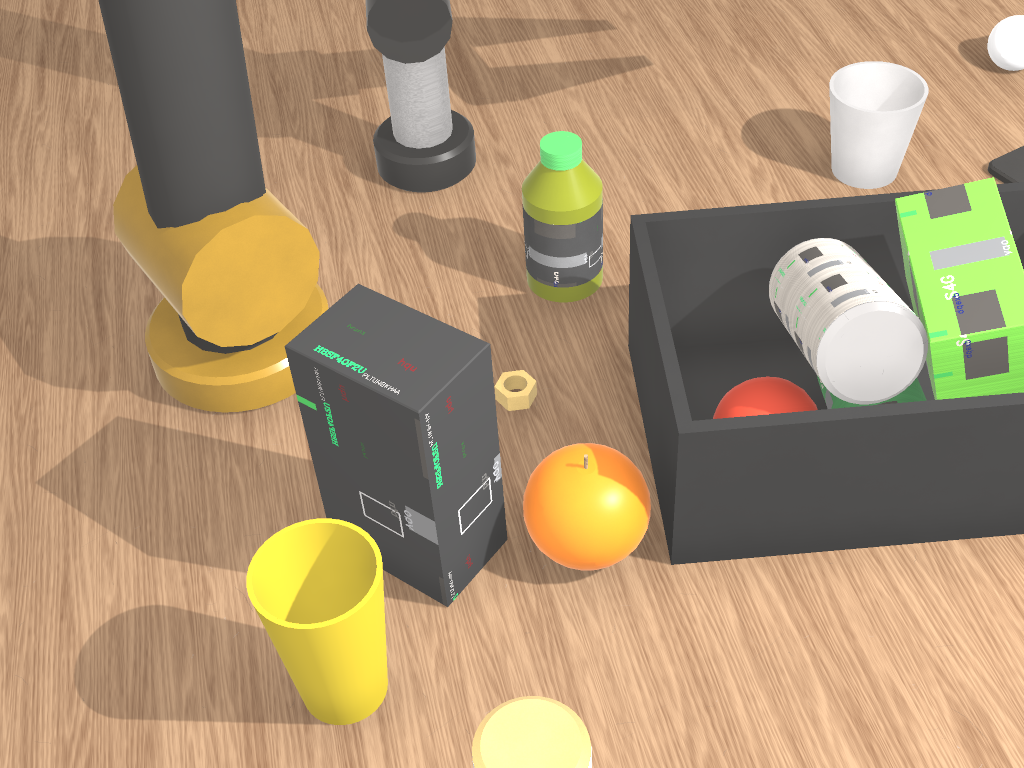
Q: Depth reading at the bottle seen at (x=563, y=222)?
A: approximately 0.919 m
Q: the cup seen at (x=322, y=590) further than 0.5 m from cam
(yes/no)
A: yes
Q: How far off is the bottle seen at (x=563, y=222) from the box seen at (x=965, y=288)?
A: approximately 0.293 m
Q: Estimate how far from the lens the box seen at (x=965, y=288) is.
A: approximately 0.745 m
